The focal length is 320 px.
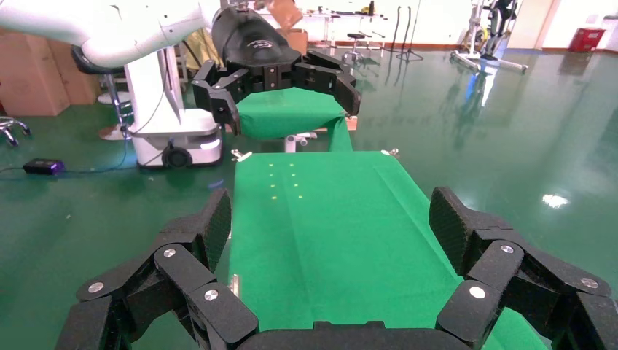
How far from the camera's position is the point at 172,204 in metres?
1.577

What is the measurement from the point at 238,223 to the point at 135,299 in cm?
70.9

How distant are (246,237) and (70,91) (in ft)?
8.922

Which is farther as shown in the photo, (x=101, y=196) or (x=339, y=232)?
(x=101, y=196)

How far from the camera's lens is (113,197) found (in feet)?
5.335

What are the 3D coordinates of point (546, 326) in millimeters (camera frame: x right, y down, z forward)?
(71, 44, 95)

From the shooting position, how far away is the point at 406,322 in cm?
57.0

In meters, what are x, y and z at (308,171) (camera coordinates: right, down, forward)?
(-0.008, -0.021, 0.982)

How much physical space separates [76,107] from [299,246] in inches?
110.95

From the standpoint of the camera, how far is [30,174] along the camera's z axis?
1795mm

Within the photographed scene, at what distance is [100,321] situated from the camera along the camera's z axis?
75 mm

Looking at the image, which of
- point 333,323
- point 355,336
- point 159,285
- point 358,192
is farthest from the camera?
point 358,192

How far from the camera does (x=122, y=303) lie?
0.087m

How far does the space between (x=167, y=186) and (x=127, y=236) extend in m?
0.385

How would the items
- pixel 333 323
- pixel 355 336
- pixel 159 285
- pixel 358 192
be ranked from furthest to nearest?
pixel 358 192 → pixel 333 323 → pixel 159 285 → pixel 355 336

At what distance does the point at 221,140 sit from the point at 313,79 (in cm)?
167.7

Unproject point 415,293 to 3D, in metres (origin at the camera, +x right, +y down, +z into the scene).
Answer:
(0.205, 0.225, 0.620)

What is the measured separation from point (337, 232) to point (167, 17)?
0.545 meters

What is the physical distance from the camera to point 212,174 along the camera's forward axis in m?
1.800

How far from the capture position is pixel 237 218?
800 mm

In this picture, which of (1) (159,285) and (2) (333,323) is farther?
(2) (333,323)

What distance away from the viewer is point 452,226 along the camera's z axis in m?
0.126
